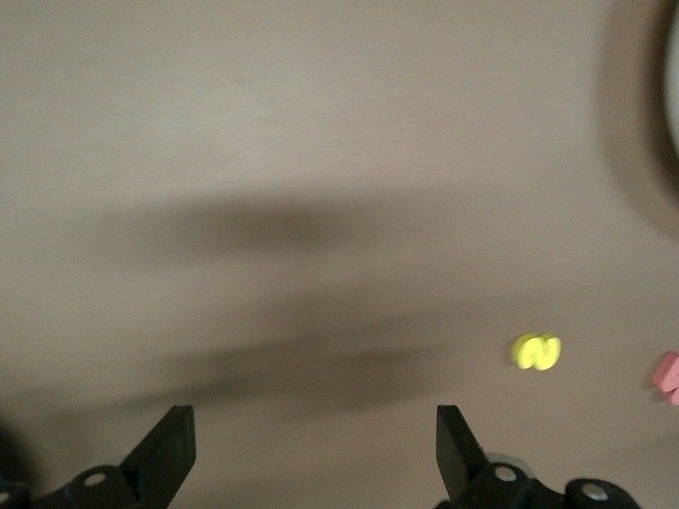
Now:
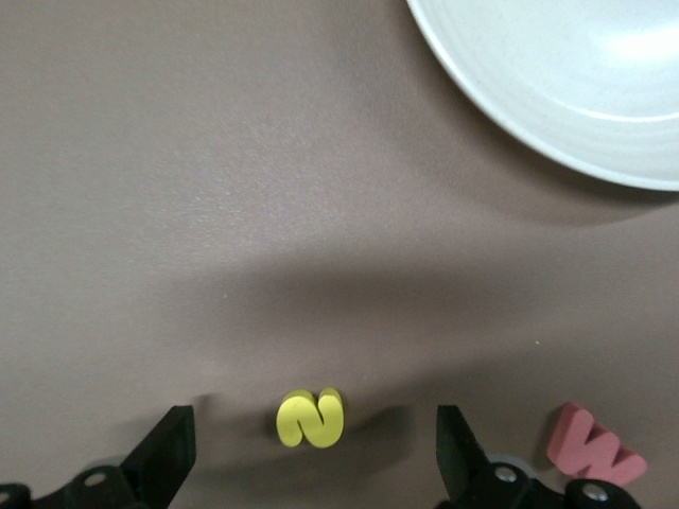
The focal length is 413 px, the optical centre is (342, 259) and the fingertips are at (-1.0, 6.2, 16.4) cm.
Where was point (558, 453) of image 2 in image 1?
[662, 381]
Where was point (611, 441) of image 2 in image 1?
out of view
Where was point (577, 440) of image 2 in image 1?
[676, 374]
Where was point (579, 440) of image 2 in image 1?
[677, 374]
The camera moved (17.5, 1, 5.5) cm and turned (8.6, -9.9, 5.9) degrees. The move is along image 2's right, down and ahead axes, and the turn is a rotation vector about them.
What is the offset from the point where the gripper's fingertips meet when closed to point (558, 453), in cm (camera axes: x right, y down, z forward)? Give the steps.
Same point in image 1: (662, 381)
Lens distortion: small
Without the rotation = (662, 381) rotated by (-8.6, 9.9, -5.9) degrees = (839, 435)
Disparity in x = 839 - 558 = 281 px
Pixels from centre = 839 - 342 = 497 px
Depth = (focal length * move right - pixels from centre * move ahead) / disparity = (413 * 17.5 - 497 * 5.5) / 281 = (7227.5 - 2733.5) / 281 = 4494 / 281 = 16.0 cm
Right of the camera: about 8.5 cm
Down from the camera: about 7.6 cm
Offset = (right, down, depth) - fingertips = (8.5, 7.6, 16.0) - (-1.0, 6.2, 16.4) = (9.5, 1.4, -0.4) cm
Between the fingers? no
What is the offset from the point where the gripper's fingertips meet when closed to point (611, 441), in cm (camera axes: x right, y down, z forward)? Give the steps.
Same point in image 1: out of view, so can't triangulate
Depth by eye: about 15.4 cm
Right of the camera: about 10.2 cm
Down from the camera: about 6.9 cm
Offset = (right, down, depth) - fingertips = (10.2, 6.9, 15.4) - (-1.0, 6.2, 16.4) = (11.2, 0.7, -1.0) cm
Between the fingers? no
